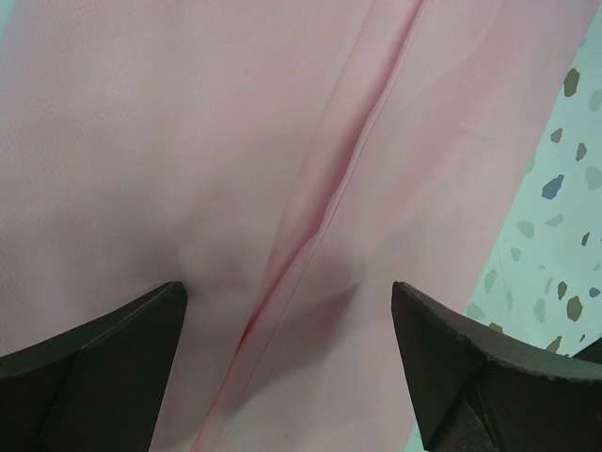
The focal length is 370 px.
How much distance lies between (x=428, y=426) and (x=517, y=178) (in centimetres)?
15.7

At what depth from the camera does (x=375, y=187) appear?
172mm

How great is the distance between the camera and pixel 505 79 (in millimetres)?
191

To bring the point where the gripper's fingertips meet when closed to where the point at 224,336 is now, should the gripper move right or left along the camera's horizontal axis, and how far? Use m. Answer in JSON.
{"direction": "left", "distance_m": 0.027}

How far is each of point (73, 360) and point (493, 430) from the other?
0.284 feet

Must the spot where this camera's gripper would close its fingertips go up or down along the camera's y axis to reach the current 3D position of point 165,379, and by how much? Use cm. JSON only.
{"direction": "down", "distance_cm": 2.7}

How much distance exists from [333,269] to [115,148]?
0.101 metres

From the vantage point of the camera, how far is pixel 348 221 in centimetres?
16.8

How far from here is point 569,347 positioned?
249 millimetres

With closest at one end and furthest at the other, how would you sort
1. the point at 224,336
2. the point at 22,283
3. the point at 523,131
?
1. the point at 22,283
2. the point at 224,336
3. the point at 523,131

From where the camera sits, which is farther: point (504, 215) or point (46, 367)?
point (504, 215)

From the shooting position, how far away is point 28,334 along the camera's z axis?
0.126 meters

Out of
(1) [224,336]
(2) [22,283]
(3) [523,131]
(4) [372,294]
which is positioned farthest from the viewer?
(3) [523,131]

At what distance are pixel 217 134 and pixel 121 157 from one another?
1.40 inches

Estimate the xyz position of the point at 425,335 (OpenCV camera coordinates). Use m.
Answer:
(0.035, 0.032, 0.108)

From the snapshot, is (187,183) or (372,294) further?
(372,294)

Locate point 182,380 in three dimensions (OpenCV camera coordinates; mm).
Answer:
(-52, 64, 153)

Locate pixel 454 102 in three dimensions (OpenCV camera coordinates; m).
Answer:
(0.073, -0.063, 0.181)

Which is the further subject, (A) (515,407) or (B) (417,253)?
(B) (417,253)

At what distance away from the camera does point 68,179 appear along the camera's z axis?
124mm

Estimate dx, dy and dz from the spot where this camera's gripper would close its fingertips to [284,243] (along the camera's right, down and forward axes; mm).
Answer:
(-2, -18, 14)

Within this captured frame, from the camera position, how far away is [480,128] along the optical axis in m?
0.190

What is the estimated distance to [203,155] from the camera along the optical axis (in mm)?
140

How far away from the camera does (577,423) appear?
2.11 inches

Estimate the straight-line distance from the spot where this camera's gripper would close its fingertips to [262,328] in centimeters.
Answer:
2.6

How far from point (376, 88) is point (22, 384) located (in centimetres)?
15.9

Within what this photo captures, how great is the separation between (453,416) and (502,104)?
0.168 metres
